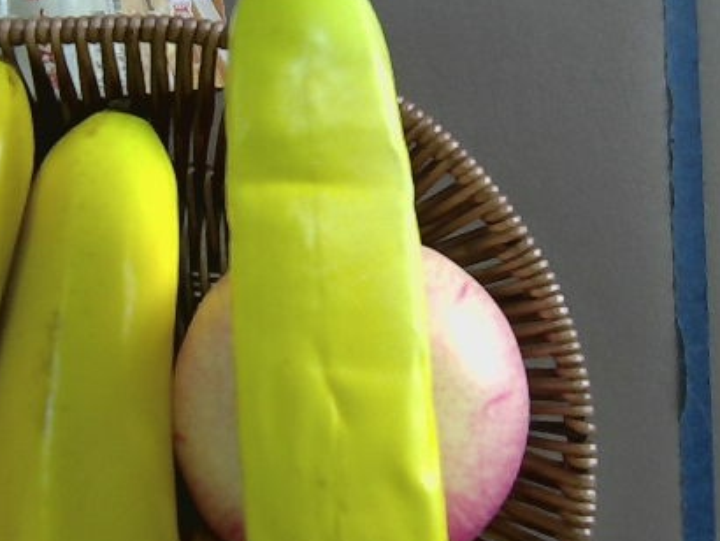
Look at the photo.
From the camera, how far is the point at x=167, y=164? Roughly is fine.
Answer: About 8 inches
which is deeper the point at x=673, y=194 or the point at x=308, y=20
Answer: The point at x=673, y=194
How far is the point at x=638, y=487 from where the picture was taken? Roughly is fine.
Answer: About 10 inches
